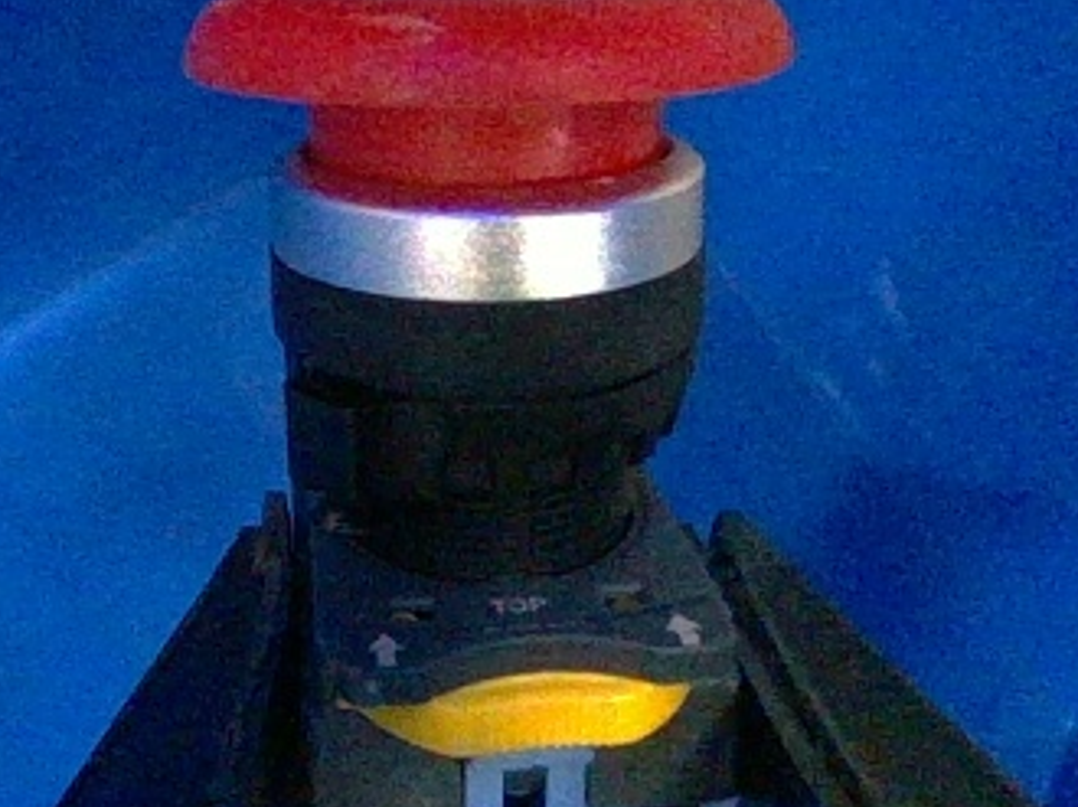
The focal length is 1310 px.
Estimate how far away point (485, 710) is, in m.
0.076
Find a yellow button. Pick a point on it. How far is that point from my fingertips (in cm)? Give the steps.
Where the fingertips would meet: at (495, 563), depth ≈ 10.0 cm
Yellow button: at (527, 710), depth ≈ 7.6 cm
Ahead = object depth - fingertip depth = 7.6 - 10.0 = -2.4 cm
Right of the fingertips ≈ 0.0 cm
Down from the fingertips ≈ 0.3 cm
Distance = √(ahead² + right² + down²) = √((-2.4)² + 0.0² + 0.3²) = 2.4 cm
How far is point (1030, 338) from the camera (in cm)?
39.9
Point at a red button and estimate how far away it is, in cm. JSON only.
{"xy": [481, 76], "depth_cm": 7.3}
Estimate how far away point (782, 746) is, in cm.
7.6
